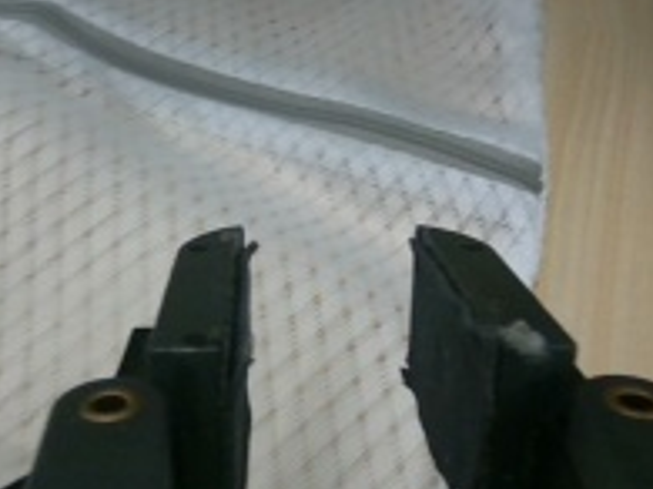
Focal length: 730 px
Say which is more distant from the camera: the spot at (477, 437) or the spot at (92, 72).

spot at (92, 72)

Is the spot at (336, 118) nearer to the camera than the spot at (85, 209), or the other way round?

spot at (85, 209)

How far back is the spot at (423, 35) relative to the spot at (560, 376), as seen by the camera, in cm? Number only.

15.4

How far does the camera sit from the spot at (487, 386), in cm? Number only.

7.5

